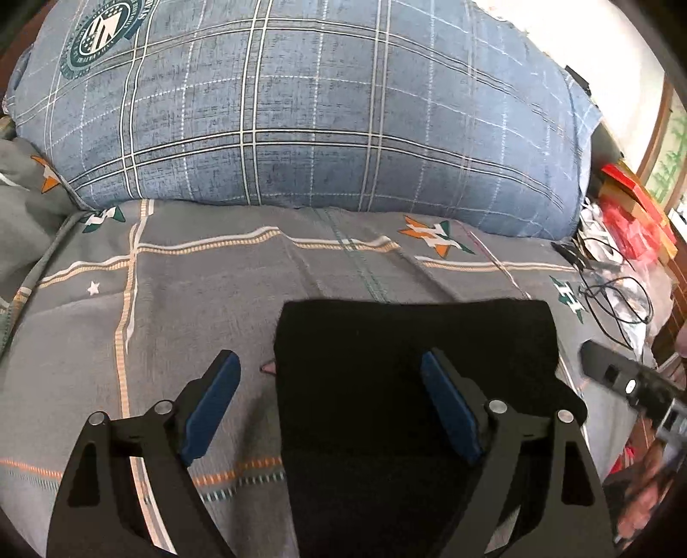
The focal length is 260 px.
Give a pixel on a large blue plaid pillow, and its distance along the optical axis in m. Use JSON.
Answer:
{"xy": [322, 120], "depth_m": 0.276}

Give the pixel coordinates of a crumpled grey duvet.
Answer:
(22,223)

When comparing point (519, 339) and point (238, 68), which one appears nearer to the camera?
point (519, 339)

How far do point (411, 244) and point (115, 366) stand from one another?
1.046 ft

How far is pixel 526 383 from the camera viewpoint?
0.133m

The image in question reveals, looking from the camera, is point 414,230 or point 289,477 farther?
point 414,230

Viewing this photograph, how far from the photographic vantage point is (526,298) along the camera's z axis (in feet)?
0.890

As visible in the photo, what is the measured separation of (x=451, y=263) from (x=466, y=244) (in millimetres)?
77

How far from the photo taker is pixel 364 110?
0.917 ft

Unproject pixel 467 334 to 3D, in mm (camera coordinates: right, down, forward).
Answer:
(90, 36, 156)

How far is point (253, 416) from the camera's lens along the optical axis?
0.137 metres

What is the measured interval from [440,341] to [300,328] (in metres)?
0.088

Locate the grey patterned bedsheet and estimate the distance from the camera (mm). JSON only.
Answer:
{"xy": [193, 300], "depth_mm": 186}

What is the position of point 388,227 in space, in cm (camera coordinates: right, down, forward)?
(7.4, -6.9, 33.2)

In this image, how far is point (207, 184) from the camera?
28.5 centimetres

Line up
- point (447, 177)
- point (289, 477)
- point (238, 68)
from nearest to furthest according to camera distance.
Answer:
point (289, 477) → point (238, 68) → point (447, 177)

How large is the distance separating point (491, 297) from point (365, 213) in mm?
197

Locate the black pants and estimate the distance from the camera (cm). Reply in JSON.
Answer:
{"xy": [407, 365], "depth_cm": 14.3}

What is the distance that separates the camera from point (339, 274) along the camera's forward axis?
23.8 cm

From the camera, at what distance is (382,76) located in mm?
260

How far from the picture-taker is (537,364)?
0.139 metres
